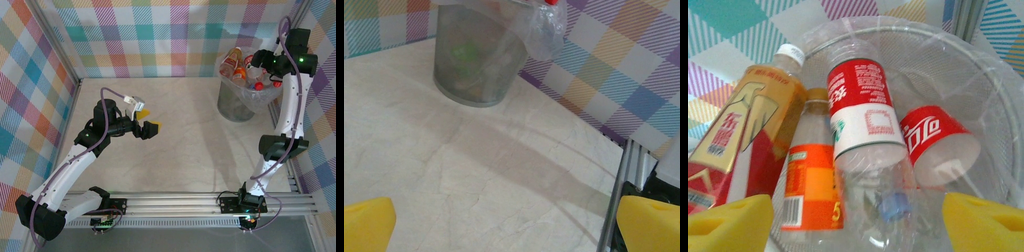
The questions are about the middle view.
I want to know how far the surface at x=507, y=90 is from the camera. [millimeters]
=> Roughly 626 millimeters from the viewpoint.
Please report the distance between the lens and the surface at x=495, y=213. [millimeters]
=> Roughly 405 millimeters.
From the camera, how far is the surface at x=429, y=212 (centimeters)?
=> Roughly 36.3 centimeters from the viewpoint.
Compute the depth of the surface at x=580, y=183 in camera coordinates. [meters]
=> Around 0.533 meters.
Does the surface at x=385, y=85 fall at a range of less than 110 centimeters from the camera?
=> yes
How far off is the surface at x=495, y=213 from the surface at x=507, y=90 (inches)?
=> About 13.4 inches apart.
